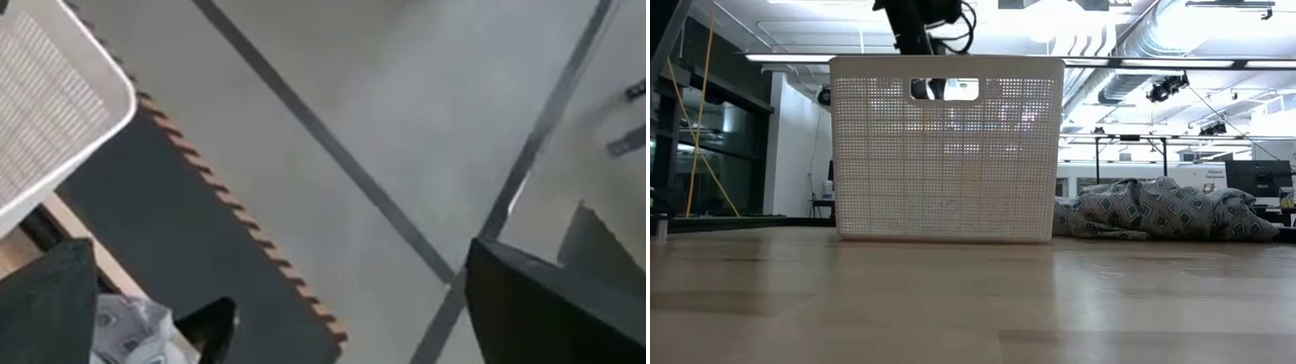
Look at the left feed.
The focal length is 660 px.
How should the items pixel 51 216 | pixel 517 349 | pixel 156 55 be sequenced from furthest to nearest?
1. pixel 156 55
2. pixel 51 216
3. pixel 517 349

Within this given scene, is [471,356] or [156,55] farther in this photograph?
[471,356]

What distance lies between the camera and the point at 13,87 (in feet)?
1.34

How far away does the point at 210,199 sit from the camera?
1691mm

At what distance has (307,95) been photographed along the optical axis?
212.6 centimetres

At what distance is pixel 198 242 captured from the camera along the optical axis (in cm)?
161.5

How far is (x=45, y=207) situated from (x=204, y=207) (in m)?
1.17

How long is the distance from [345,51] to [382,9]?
1.214 feet

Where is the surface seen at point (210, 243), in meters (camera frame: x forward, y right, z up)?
(1.634, -0.286, -0.154)

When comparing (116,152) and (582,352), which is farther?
(116,152)

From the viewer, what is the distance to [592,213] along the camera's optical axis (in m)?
2.92

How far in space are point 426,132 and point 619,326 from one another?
2.40 meters

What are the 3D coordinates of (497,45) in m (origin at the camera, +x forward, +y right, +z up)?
(3.043, 0.768, 0.616)

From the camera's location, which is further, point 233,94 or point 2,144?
point 233,94

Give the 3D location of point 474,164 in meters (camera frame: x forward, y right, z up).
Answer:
(2.544, 0.555, 0.068)

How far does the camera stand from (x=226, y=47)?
1.98 meters

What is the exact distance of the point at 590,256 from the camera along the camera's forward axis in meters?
2.77

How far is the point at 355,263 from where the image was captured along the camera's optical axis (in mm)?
1956

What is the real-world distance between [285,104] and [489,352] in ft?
6.43

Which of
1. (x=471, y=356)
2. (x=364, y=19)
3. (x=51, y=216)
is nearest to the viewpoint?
(x=51, y=216)

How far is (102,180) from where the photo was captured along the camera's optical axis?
1.52m

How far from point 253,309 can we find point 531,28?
2307 mm

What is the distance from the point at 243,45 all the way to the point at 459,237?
3.188 ft
